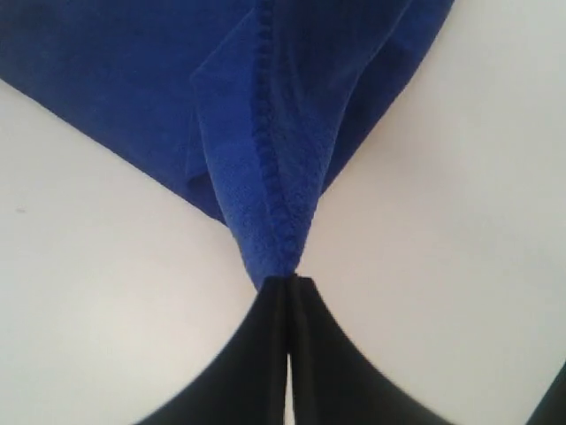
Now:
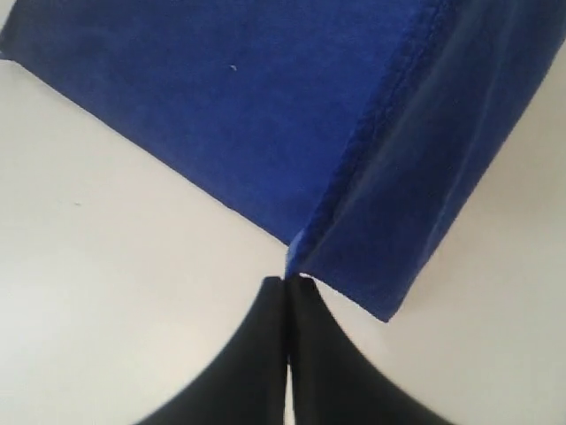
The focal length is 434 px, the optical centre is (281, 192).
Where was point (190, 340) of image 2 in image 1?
[166, 368]
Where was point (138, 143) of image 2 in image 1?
[95, 143]
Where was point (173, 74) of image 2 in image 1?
[140, 61]
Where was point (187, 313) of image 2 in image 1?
[162, 340]
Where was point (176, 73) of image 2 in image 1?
[143, 60]
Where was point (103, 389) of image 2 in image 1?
out of view
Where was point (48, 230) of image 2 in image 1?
out of view
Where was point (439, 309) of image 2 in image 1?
[429, 325]
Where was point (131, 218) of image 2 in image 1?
[89, 232]
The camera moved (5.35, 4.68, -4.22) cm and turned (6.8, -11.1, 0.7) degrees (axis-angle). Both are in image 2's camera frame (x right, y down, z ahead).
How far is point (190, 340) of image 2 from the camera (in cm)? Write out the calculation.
Same point in image 1: (166, 368)
Lens distortion: small
With the camera's turn undone = (166, 368) rotated by (-6.8, 11.1, -0.7) degrees = (251, 425)
Shift in y = 425 - 340 = 85 px
Pixels from centre = 425 - 192 = 233 px
Depth = (focal length * move down - pixels from centre * move ahead) / shift = (434 * 4.68 - 233 * (-4.22)) / 85 = (2031.12 - (-983.26)) / 85 = 3014.38 / 85 = 35.5 cm
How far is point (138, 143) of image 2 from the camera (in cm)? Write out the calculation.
Same point in image 1: (95, 143)
Lens distortion: small
With the camera's turn undone = (95, 143) rotated by (-6.8, 11.1, -0.7) degrees = (189, 198)
Shift in y = 198 - 143 = 55 px
Pixels from centre = 198 - 192 = 6 px
Depth = (focal length * move down - pixels from centre * move ahead) / shift = (434 * 4.68 - 6 * (-4.22)) / 55 = (2031.12 - (-25.32)) / 55 = 2056.44 / 55 = 37.4 cm
